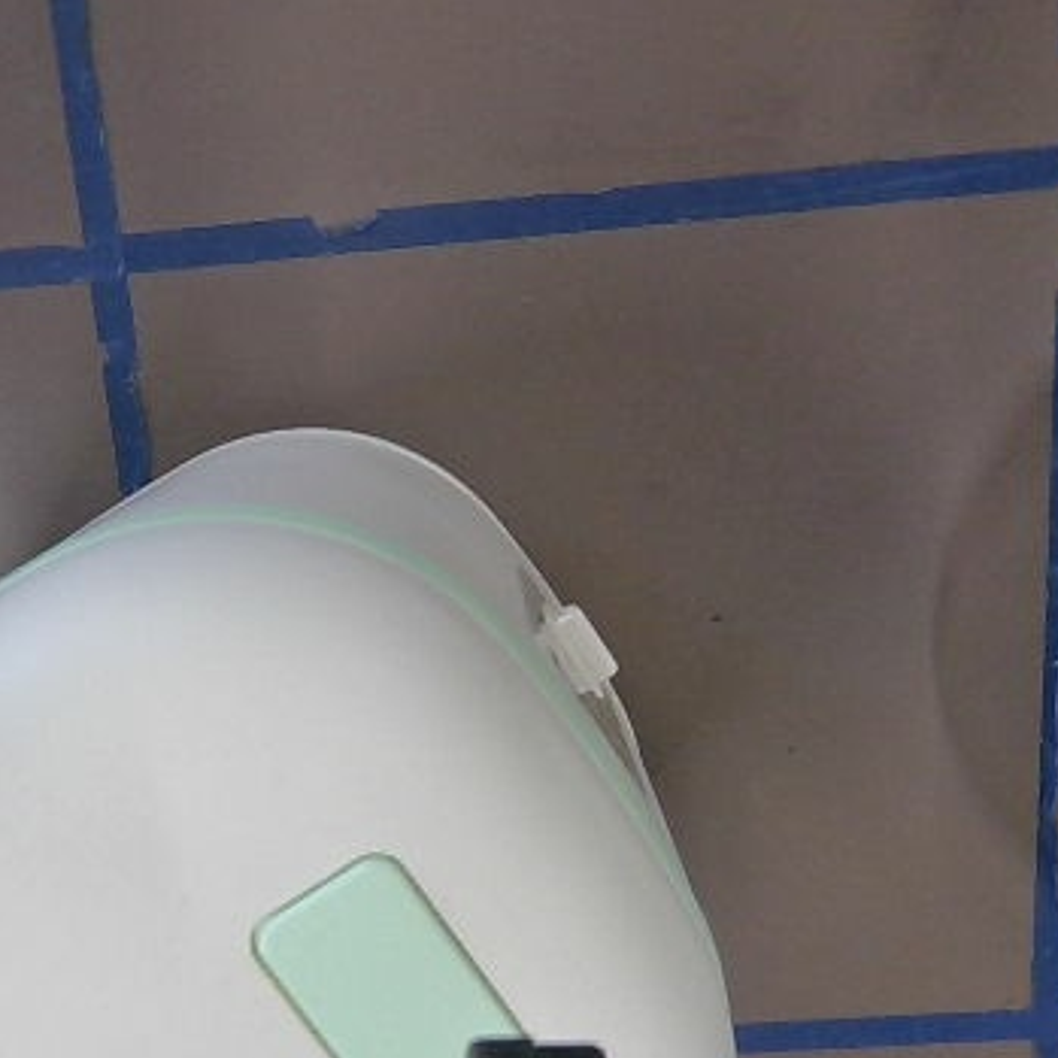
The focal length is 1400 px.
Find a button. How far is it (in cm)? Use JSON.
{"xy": [389, 1001], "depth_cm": 20.6}
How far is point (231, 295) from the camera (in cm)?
35.9
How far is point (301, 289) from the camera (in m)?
0.36
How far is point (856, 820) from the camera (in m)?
0.39
